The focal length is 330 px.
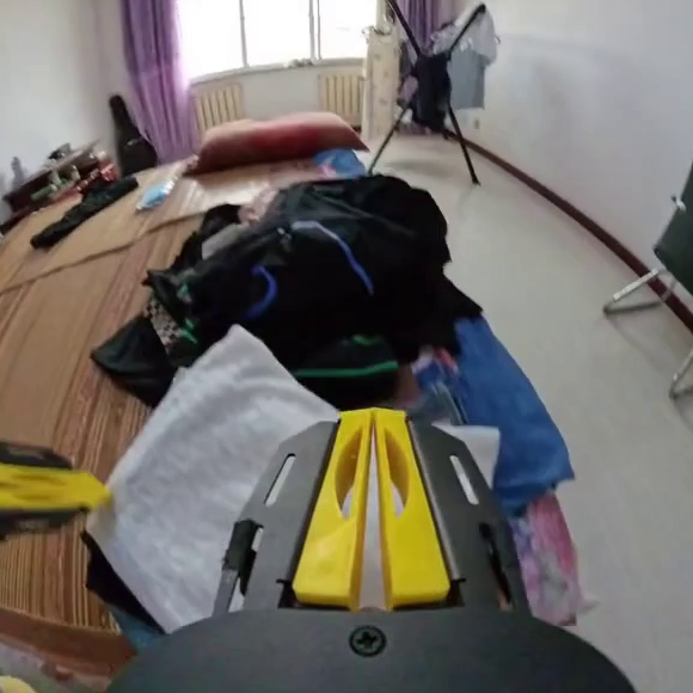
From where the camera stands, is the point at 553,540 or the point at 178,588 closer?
the point at 178,588

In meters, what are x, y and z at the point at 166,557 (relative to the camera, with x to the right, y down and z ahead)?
(-0.167, 0.186, 0.241)

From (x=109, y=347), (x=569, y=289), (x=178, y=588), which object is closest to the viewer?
(x=178, y=588)

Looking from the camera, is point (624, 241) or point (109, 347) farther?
point (624, 241)

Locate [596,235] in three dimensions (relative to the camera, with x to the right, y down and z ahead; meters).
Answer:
(2.223, -1.041, 2.417)

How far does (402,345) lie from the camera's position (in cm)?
57.7

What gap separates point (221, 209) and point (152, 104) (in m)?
4.006

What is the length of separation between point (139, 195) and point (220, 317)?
1.366 meters

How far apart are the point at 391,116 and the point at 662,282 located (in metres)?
3.156

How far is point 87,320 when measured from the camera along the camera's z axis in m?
0.756

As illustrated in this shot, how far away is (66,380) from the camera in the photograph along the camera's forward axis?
615 mm

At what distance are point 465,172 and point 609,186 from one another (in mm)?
1612

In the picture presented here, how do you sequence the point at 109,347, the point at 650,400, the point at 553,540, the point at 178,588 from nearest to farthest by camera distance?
the point at 178,588, the point at 553,540, the point at 109,347, the point at 650,400

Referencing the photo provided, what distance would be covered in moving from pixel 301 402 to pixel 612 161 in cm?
314.9

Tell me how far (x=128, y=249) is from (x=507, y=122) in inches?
153.66

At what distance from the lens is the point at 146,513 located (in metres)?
0.264

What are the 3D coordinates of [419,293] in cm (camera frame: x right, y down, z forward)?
(13.8, -10.1, 61.8)

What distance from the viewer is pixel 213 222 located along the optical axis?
0.837 metres

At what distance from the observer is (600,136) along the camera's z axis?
197.3cm

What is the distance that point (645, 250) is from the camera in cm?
194.7

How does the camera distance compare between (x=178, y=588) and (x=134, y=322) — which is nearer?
(x=178, y=588)

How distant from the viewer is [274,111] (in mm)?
3963

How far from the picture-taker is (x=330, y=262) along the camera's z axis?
20.93 inches
